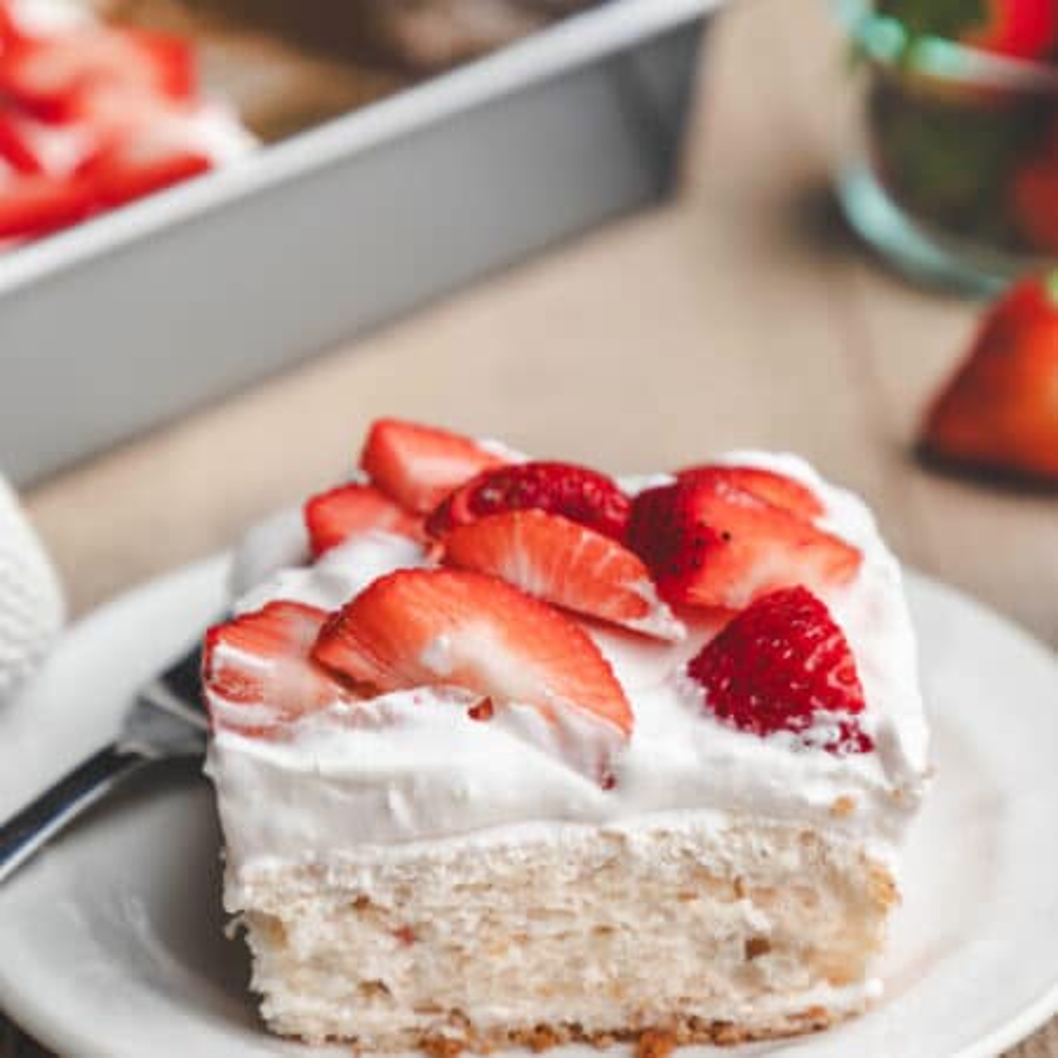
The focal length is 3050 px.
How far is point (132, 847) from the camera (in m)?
0.34
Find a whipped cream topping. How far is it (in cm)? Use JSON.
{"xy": [567, 762], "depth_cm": 30.6}
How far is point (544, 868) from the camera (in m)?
0.31
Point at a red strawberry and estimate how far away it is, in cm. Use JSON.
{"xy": [471, 645], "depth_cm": 30.7}
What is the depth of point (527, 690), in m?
0.31
